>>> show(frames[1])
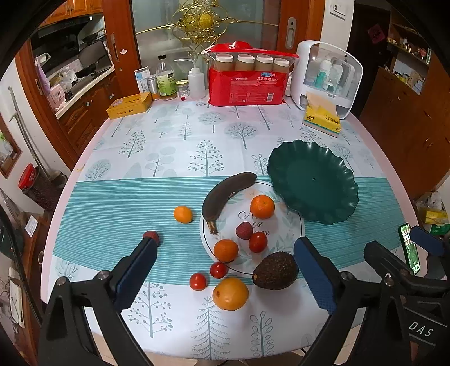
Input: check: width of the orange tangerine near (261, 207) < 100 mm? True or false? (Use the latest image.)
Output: true
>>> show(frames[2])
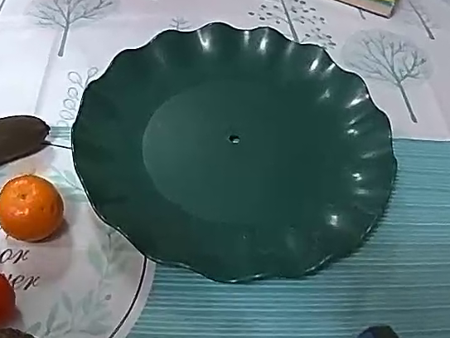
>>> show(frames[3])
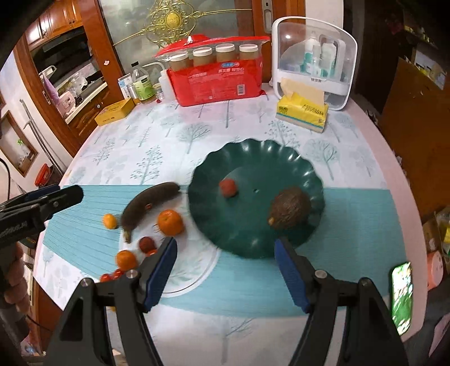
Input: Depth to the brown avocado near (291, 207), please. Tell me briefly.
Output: Around 226 mm.
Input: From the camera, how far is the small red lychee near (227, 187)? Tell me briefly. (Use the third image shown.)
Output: Approximately 289 mm.
